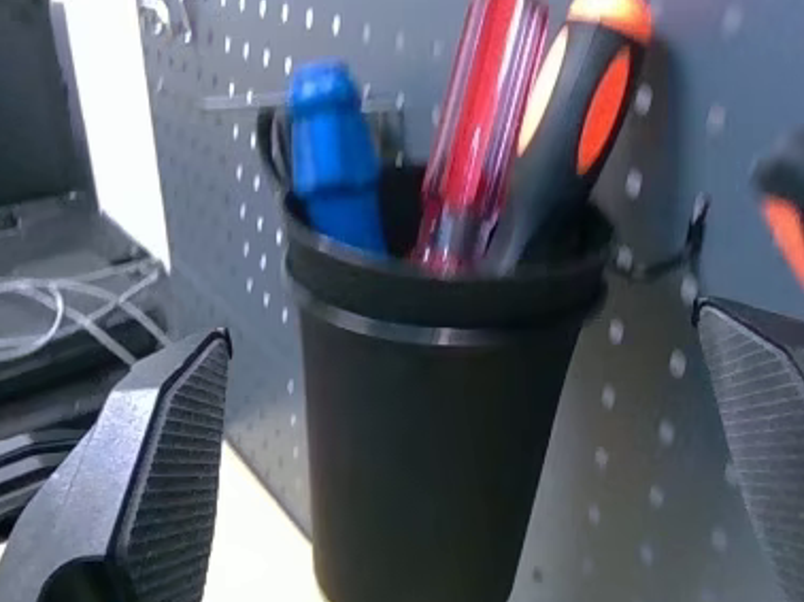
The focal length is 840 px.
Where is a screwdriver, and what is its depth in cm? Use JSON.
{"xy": [592, 64], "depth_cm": 21.0}
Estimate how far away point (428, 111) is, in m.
0.314
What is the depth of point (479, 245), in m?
0.228
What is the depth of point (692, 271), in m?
0.235
